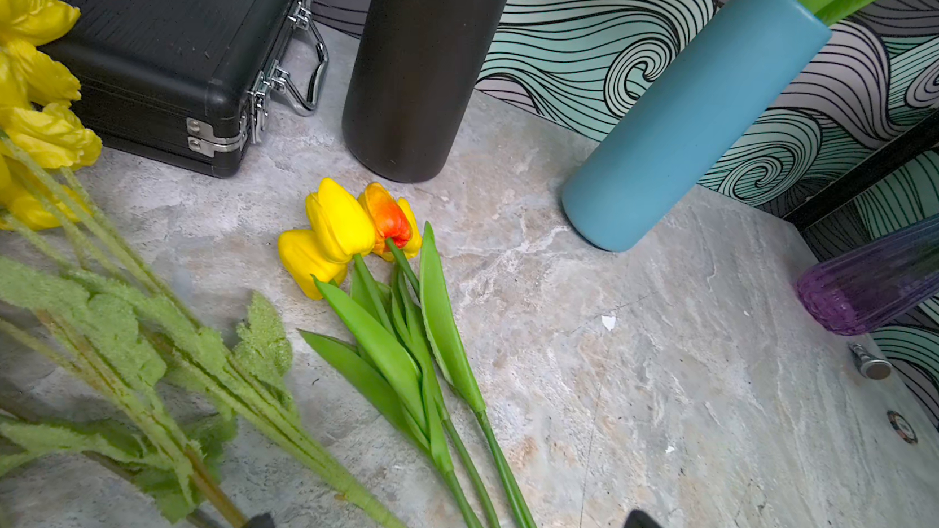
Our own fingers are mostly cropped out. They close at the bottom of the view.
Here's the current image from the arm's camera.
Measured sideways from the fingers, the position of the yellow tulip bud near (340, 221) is 6.3 cm left.
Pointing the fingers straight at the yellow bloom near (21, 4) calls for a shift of 19.8 cm left and 12.7 cm up.
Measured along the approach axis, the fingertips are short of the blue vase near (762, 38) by 26.1 cm.
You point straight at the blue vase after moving 22.4 cm right and 12.8 cm up.
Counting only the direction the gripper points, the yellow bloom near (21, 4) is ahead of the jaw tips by 15.5 cm.
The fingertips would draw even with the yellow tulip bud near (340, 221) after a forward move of 15.6 cm.
